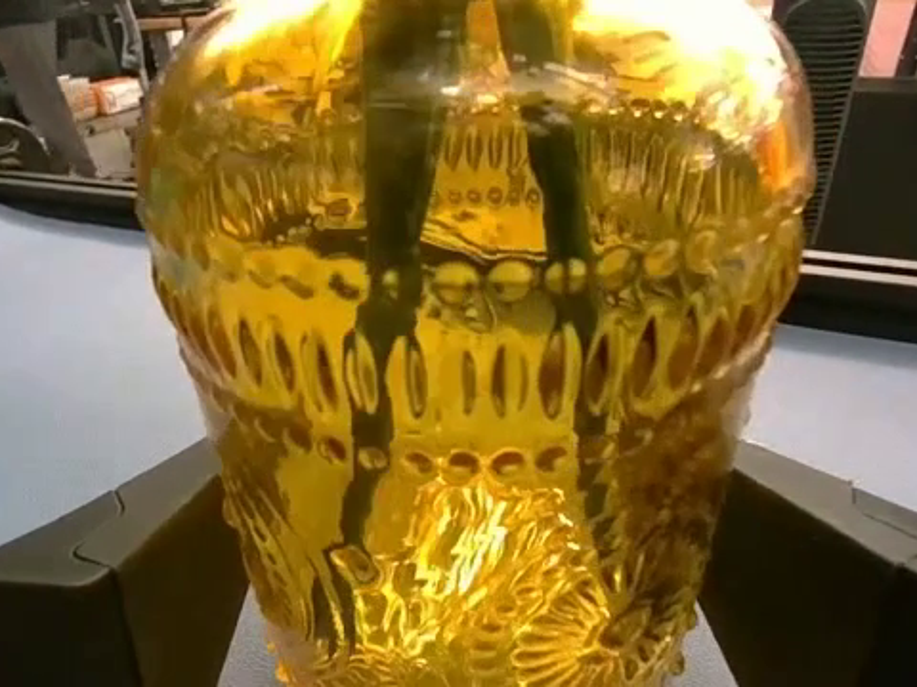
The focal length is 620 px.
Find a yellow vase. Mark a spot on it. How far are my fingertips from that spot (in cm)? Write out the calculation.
Where the fingertips would meet: pixel (476, 443), depth ≈ 10.9 cm
Yellow vase: pixel (478, 187), depth ≈ 5.5 cm
Ahead = object depth - fingertip depth = 5.5 - 10.9 = -5.4 cm
Right of the fingertips ≈ -0.5 cm
Down from the fingertips ≈ -3.2 cm
Total distance = √(ahead² + right² + down²) = √((-5.4)² + (-0.5)² + (-3.2)²) = 6.3 cm
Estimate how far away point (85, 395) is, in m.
0.186
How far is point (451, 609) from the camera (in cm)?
6.9
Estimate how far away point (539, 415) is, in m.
0.060
